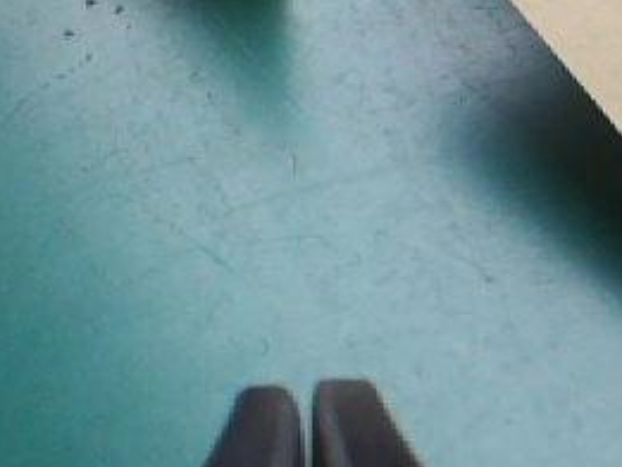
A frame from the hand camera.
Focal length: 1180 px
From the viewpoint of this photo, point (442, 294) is twenty-nine centimetres away.
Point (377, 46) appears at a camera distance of thirty-three centimetres.
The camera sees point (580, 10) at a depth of twenty-six centimetres.
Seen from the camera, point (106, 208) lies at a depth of thirty-one centimetres.
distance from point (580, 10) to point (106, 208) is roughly thirteen centimetres
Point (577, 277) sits twenty-eight centimetres from the camera.
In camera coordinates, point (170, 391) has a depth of twenty-eight centimetres.
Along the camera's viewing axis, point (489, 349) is twenty-eight centimetres out.
